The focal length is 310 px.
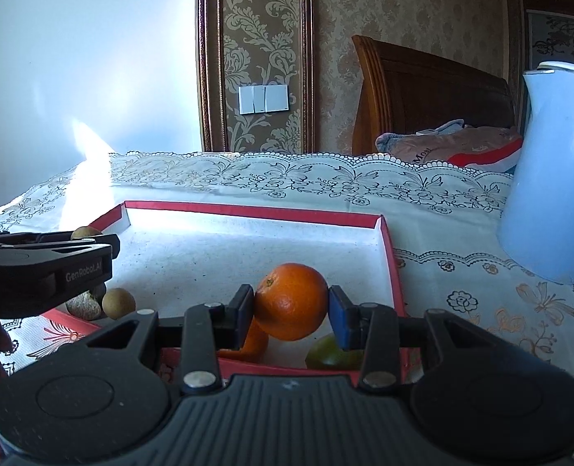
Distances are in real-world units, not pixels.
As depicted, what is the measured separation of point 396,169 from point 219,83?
58.8cm

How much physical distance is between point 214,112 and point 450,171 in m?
0.669

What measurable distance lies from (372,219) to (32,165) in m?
0.963

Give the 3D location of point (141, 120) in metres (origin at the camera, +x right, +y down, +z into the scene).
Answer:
(-0.439, -0.332, 0.806)

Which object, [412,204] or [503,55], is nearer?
[412,204]

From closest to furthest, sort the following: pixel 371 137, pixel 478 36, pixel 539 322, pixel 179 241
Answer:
pixel 539 322 → pixel 179 241 → pixel 371 137 → pixel 478 36

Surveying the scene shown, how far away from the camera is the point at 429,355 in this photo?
0.071 metres

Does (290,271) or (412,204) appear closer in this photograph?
(290,271)

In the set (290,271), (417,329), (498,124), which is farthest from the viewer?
(498,124)

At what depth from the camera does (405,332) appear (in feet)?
0.280

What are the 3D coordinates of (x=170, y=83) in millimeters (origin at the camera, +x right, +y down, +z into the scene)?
(-347, -441, 787)

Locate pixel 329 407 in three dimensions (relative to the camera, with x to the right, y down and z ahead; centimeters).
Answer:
(0.8, 3.3, 5.1)

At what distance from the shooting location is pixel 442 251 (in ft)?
0.987

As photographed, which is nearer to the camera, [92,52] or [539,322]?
[539,322]

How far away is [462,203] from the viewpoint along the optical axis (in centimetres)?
40.9

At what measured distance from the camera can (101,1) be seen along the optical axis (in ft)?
1.875

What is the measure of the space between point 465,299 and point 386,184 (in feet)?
0.919

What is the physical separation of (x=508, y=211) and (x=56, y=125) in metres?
1.063

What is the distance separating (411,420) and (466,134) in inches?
58.42

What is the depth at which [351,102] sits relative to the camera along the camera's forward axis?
114.7 cm

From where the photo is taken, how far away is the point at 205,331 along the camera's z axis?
7.9 cm

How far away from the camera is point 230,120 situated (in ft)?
2.921

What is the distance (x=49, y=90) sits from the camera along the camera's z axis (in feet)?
2.033
